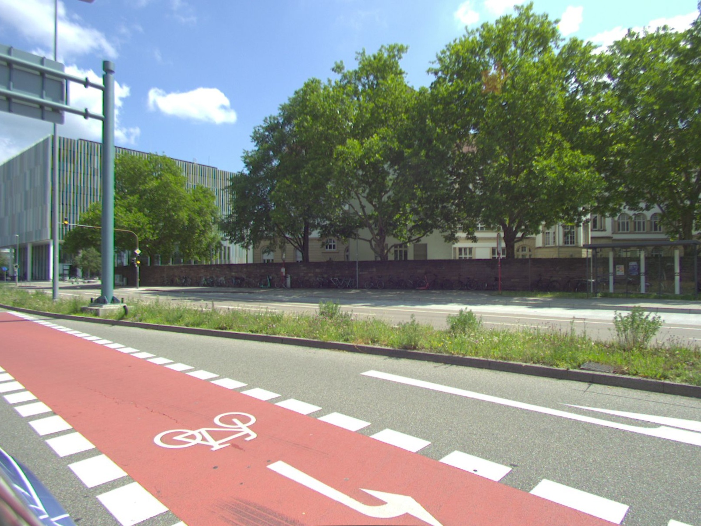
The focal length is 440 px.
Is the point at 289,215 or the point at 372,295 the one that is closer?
the point at 372,295

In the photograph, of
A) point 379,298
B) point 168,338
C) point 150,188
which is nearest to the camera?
point 168,338

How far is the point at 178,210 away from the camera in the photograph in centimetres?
5253

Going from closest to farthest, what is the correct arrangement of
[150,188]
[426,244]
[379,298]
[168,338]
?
[168,338], [379,298], [426,244], [150,188]

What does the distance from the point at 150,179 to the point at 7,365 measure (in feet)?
169

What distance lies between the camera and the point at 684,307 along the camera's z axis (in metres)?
15.4

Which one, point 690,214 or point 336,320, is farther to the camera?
point 690,214

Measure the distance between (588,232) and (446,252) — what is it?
23.8 meters

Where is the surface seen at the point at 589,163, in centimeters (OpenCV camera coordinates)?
(1341, -542, 2382)

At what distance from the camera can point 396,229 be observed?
40411 mm

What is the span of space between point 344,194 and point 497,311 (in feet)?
60.8

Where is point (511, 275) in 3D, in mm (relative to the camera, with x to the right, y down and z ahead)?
(11117, 816, 29686)

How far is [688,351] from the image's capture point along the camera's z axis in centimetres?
597

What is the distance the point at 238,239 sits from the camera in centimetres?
3822

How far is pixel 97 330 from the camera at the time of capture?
35.3 feet

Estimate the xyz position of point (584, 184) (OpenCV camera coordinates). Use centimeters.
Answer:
(1180, -384, 2145)

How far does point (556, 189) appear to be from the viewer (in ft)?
75.4

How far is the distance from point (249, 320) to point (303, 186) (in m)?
21.8

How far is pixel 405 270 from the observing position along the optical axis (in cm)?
3329

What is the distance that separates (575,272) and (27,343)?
28.5 metres

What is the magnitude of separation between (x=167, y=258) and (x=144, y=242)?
477cm

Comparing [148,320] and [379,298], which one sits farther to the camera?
[379,298]

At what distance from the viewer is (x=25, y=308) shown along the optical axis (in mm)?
16176
